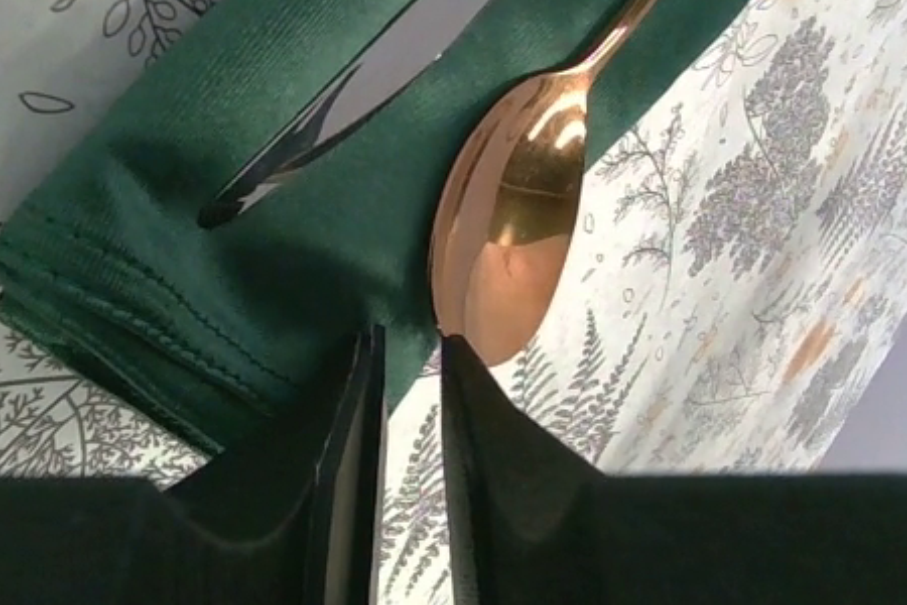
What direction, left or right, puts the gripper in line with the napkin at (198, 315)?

left

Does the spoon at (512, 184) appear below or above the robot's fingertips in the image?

above

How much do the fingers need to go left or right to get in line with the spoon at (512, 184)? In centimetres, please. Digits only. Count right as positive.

+1.9

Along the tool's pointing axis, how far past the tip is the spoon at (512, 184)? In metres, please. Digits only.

0.028

